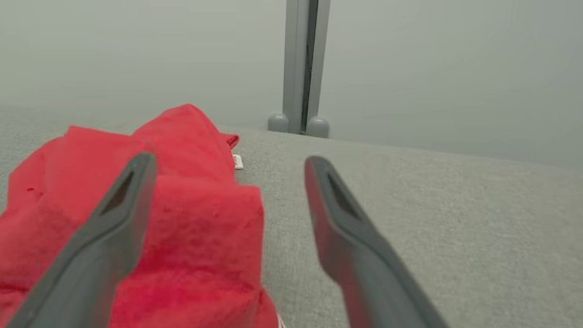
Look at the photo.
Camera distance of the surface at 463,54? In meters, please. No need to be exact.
0.58 m.

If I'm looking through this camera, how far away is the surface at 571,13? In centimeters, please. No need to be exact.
53 cm.

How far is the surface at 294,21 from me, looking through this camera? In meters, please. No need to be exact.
0.58 m.

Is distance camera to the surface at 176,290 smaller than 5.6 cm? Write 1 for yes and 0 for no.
0

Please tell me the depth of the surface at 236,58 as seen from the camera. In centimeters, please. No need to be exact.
62 cm.

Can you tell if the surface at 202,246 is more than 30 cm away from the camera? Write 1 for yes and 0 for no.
0

